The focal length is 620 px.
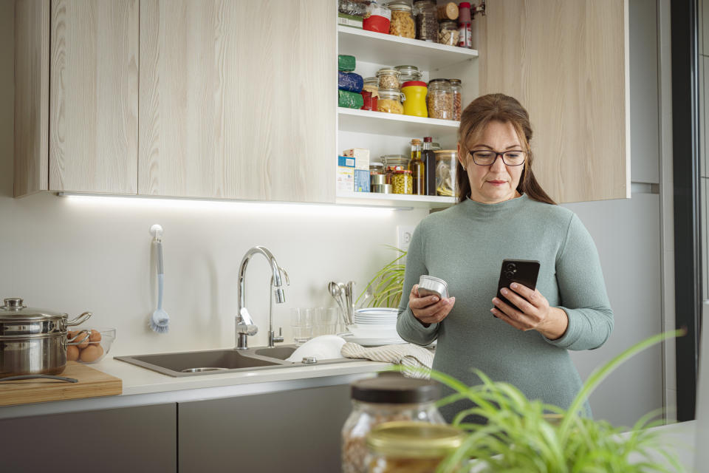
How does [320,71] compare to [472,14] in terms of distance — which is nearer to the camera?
[320,71]

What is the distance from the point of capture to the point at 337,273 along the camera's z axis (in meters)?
2.73

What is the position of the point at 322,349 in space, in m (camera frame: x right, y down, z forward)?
(-0.12, 0.41, 2.23)

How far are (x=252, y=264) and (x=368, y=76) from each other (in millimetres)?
1042

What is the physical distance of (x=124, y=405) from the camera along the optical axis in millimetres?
1690

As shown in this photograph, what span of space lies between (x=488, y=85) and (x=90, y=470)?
2095mm

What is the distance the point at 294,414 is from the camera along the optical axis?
1.93m

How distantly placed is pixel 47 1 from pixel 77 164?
50cm

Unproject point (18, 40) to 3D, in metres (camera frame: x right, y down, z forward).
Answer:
(-1.16, -0.68, 2.14)

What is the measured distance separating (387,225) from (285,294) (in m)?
0.61

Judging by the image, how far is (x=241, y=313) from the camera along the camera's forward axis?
234 cm

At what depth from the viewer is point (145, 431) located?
5.59ft

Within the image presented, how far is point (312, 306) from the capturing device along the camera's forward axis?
267 centimetres

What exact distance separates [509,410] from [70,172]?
68.6 inches

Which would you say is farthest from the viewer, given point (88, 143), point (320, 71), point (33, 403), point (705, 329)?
point (320, 71)

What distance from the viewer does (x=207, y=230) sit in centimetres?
245

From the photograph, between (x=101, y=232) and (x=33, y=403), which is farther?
(x=101, y=232)

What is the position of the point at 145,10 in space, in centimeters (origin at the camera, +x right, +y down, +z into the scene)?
(-70, -75, 206)

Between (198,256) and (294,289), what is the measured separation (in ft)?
1.43

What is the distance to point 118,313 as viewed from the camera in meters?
2.27

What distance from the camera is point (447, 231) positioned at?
5.25 ft

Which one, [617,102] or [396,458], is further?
[617,102]

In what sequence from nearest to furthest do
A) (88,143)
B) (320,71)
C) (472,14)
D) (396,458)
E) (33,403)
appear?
(396,458) < (33,403) < (88,143) < (320,71) < (472,14)
